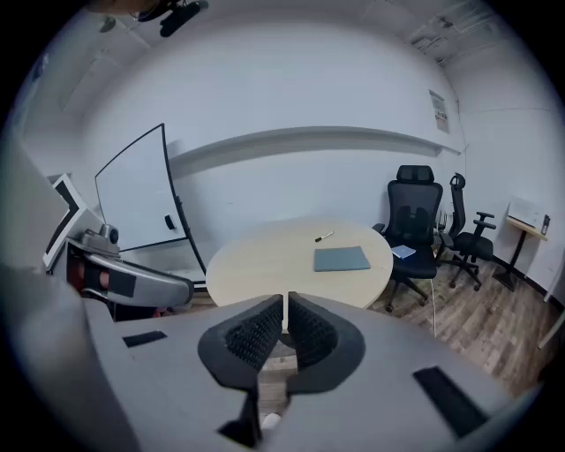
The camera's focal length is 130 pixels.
the small marker pen at x=323, y=237 observed depth:
80.3 cm
the grey notebook at x=342, y=259 depth (from camera):
56.3 cm
true distance pixel x=185, y=196 to the small marker pen at x=323, y=237:
131.1 cm
